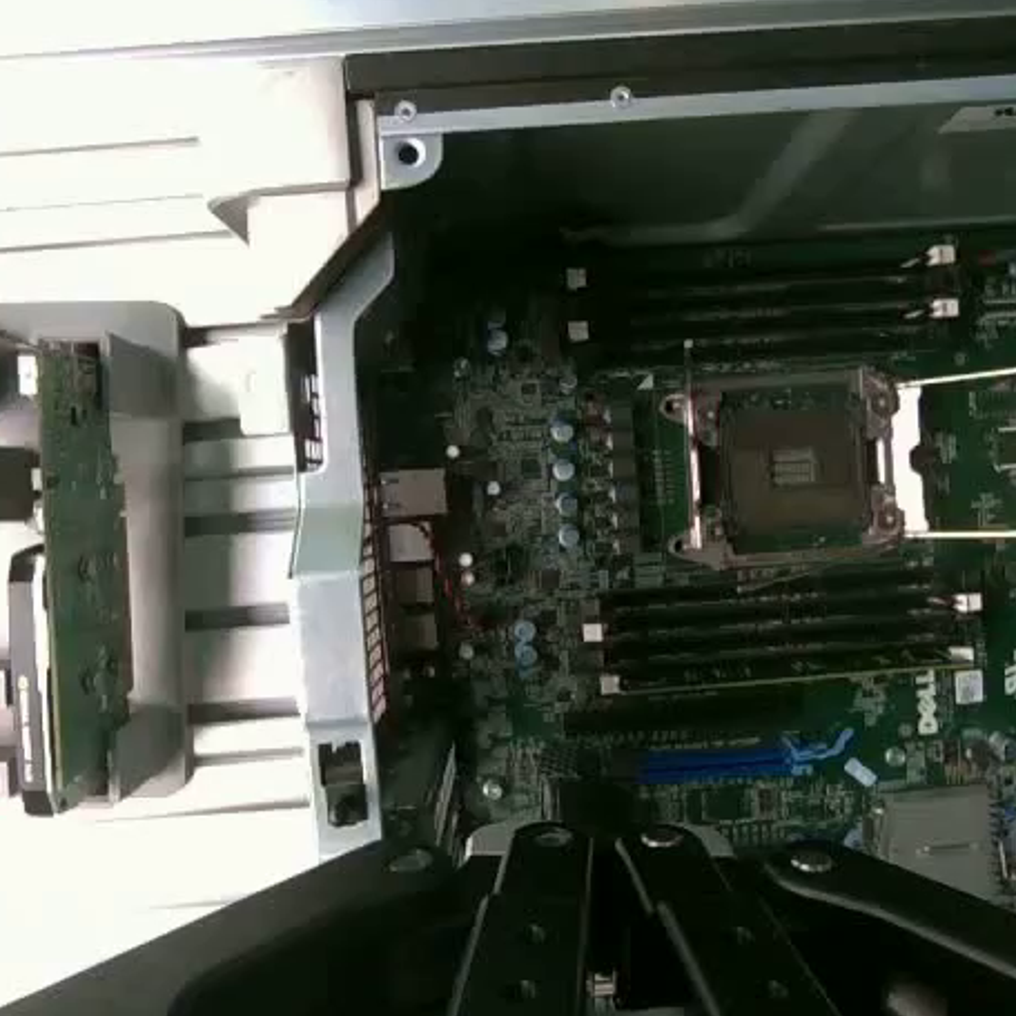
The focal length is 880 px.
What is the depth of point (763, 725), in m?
0.35
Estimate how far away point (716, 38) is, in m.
0.20
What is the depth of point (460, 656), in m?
0.35
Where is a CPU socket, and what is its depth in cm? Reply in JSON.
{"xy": [792, 448], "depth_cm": 35.2}
